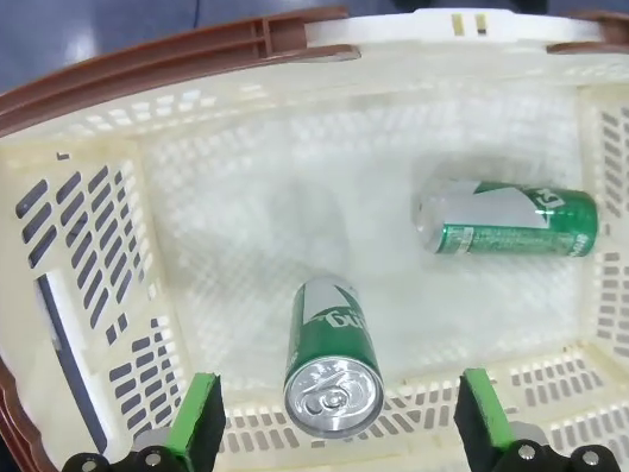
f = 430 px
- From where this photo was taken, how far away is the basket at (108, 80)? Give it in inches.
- 4.2 inches or so.
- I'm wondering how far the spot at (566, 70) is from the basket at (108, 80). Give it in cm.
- Roughly 21.5 centimetres.
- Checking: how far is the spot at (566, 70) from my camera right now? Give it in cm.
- Roughly 19.2 centimetres from the viewpoint.
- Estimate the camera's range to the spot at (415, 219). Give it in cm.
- It's 32.1 centimetres away.
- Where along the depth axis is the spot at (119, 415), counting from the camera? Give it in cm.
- The depth is 22.1 centimetres.
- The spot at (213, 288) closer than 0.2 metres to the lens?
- No
